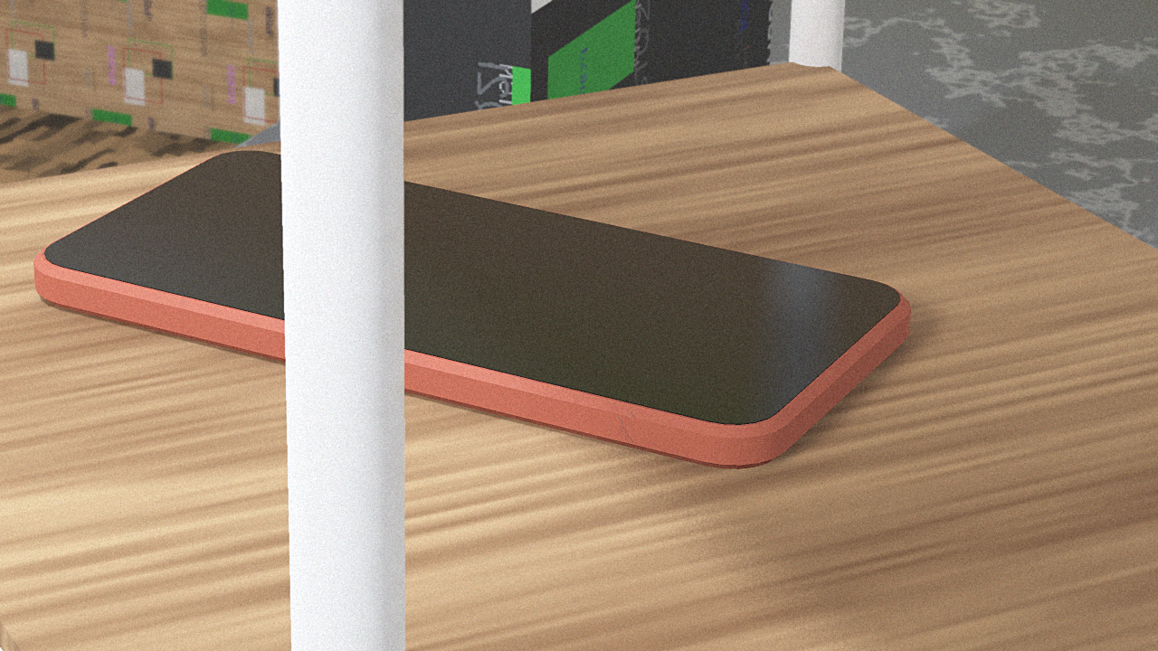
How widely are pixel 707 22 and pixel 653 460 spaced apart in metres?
0.452

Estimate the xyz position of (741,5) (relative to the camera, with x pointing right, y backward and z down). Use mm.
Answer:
(52, -980, -102)

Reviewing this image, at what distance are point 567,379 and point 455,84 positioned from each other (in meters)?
0.330

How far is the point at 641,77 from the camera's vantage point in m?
0.912

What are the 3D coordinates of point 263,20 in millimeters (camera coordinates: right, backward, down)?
(-395, -3846, -382)

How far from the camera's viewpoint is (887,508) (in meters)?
0.504

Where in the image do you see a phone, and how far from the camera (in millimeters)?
(512, 311), 554 millimeters

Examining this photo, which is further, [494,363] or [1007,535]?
[494,363]

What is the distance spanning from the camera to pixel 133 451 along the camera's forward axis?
1.698 feet

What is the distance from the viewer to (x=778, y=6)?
1459 mm

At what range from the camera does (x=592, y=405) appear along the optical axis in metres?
0.522

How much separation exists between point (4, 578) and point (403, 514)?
0.555 feet

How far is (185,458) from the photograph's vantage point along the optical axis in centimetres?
51.5

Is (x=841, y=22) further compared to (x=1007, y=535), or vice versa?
(x=841, y=22)

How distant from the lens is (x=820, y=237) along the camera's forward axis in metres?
0.612

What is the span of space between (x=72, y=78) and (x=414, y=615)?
11.798ft

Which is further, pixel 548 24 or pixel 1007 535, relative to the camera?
pixel 548 24

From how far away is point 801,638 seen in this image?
46.3cm
